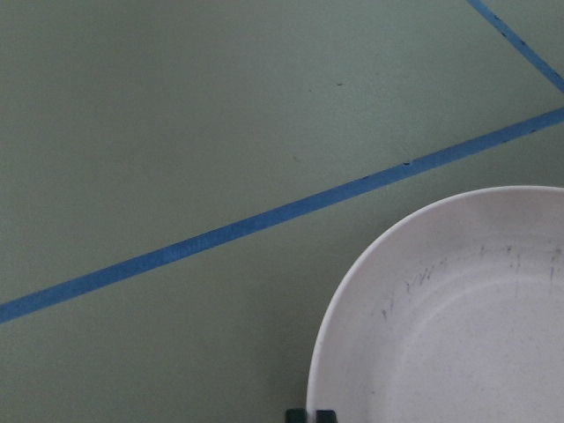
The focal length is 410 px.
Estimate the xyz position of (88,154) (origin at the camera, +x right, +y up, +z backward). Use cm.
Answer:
(-11.9, 3.7, -25.3)

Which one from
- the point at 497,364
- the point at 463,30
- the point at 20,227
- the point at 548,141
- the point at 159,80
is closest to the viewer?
the point at 497,364

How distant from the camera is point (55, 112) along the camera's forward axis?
0.886 ft

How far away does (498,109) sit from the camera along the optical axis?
27.0cm

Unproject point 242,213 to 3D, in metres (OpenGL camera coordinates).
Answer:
(-0.022, 0.000, -0.232)

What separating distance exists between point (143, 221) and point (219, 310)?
0.226 ft

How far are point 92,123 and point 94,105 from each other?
1.6 cm

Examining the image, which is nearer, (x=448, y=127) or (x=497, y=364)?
(x=497, y=364)

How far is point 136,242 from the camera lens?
0.223m

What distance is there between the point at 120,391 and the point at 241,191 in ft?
0.389

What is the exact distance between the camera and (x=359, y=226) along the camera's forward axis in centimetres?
22.8

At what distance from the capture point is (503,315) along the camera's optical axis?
19.9cm

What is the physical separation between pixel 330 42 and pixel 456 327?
216mm

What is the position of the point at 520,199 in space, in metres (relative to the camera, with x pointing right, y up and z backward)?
(0.116, 0.007, -0.200)

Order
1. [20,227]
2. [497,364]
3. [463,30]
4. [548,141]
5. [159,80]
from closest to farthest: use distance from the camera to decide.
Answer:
[497,364] < [20,227] < [548,141] < [159,80] < [463,30]

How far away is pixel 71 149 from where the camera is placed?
25.5 cm

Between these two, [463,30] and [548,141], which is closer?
[548,141]

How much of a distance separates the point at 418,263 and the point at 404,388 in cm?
5.8

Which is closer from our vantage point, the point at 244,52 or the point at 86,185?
the point at 86,185

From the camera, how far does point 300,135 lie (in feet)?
0.852

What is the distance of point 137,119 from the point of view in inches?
10.50

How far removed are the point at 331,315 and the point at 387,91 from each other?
0.557 ft

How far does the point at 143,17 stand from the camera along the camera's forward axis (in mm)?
319
